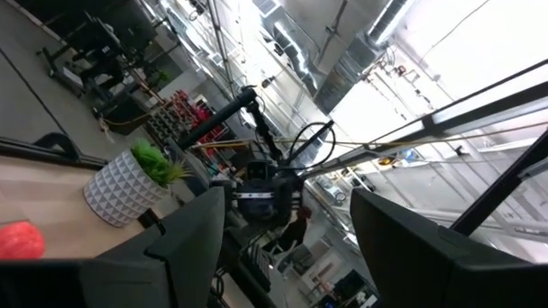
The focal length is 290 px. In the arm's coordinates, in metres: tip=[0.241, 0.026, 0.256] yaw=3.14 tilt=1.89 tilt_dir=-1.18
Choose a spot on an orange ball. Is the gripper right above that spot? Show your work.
Orange ball: pixel (18, 243)
Spot straight below the gripper: below the image
Offset right in the image ≈ -0.147 m
Offset up in the image ≈ 0.228 m
Image right, in the arm's axes = (cos(yaw), sin(yaw)) = (cos(3.14), sin(3.14)) = (-1.000, 0.002)
Image up, in the arm's axes = (-sin(yaw), cos(yaw)) = (-0.002, -1.000)
Move = offset right × image right + offset up × image up = -0.147 × (-1.000, 0.002) + 0.228 × (-0.002, -1.000) = (0.147, -0.228) m
New position = tip + move = (0.241, 0.026) + (0.147, -0.228) = (0.388, -0.202) m
Length of the move = √(0.147² + (-0.228)²) = 0.271 m
Lined up (within 0.02 m)? 0.271 ≥ 0.02, so no
